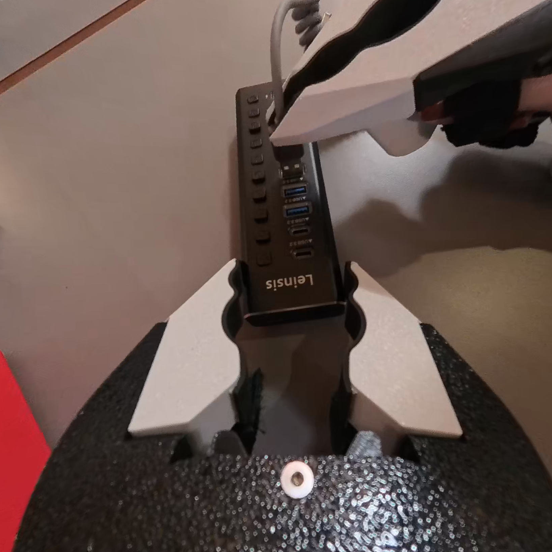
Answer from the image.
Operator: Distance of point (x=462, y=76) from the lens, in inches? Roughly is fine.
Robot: Approximately 3 inches.
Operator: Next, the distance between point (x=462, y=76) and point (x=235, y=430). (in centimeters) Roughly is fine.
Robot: Approximately 17 centimeters.
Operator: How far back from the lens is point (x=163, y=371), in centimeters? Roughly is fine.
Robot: Approximately 8 centimeters.
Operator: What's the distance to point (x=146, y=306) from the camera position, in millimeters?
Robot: Approximately 170 millimeters.
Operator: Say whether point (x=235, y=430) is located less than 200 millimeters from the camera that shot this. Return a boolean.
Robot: True
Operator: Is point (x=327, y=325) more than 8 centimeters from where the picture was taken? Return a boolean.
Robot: True
